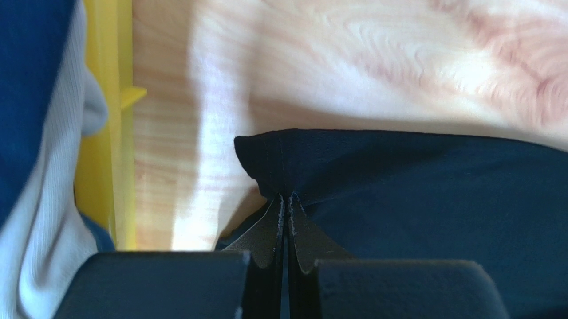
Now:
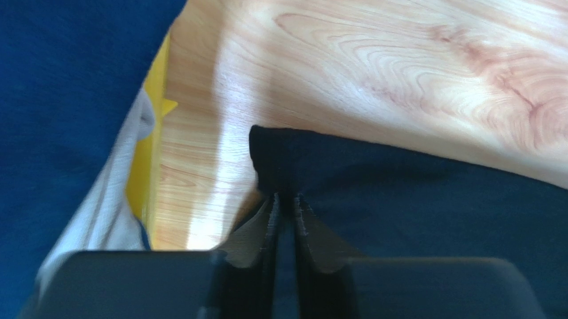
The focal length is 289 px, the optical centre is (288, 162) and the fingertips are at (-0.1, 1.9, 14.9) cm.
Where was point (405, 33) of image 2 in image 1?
[401, 1]
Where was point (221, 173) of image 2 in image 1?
[203, 167]
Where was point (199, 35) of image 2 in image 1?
[168, 11]
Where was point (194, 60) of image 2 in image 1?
[163, 41]
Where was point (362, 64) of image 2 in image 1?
[354, 39]
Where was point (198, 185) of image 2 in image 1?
[179, 182]
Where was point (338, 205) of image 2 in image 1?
[333, 197]
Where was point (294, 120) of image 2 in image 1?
[280, 105]
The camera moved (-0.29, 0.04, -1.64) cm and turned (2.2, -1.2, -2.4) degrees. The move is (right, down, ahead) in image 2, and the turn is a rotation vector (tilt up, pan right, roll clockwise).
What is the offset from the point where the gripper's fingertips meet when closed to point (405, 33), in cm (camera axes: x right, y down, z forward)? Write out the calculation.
Match in image 1: (401, 1)
Lens distortion: small
Without the rotation = (401, 1) rotated by (-2.2, 1.2, 2.4) degrees = (412, 19)
Parallax in y = 19 - 33 = -14 px
Pixels from centre = 19 - 162 = -143 px
Depth = (focal length * move down - pixels from centre * move ahead) / parallax = (289 * 0.04 - (-143) * (-1.64)) / (-14) = (11.56 - 234.52) / (-14) = -222.96 / (-14) = 15.9 cm
Right of the camera = (x - centre x) * depth / focal length = (405 - 288) * 15.9 / 289 = 6.4 cm
Down from the camera = (y - centre y) * depth / focal length = (33 - 162) * 15.9 / 289 = -7.1 cm
Offset = (right, down, depth) - fingertips = (6.4, -7.1, 15.9) - (-0.1, 1.9, 14.9) = (6.5, -9.0, 1.0) cm
Is that point where the fingertips would close? no
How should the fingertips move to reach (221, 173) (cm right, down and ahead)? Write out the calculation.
Match in image 1: (203, 167)
Lens distortion: small
Without the rotation = (203, 167) rotated by (-2.2, 1.2, 2.4) degrees = (209, 175)
Parallax in x = 209 - 221 = -12 px
Pixels from centre = 209 - 288 = -79 px
Depth = (focal length * move right - pixels from centre * move ahead) / parallax = (289 * (-0.29) - (-79) * (-1.64)) / (-12) = (-83.81 - 129.56) / (-12) = -213.37 / (-12) = 17.8 cm
Right of the camera = (x - centre x) * depth / focal length = (221 - 288) * 17.8 / 289 = -4.1 cm
Down from the camera = (y - centre y) * depth / focal length = (173 - 162) * 17.8 / 289 = 0.7 cm
Offset = (right, down, depth) - fingertips = (-4.1, 0.7, 17.8) - (-0.1, 1.9, 14.9) = (-4.0, -1.2, 2.9) cm
Is that point where the fingertips would close? no
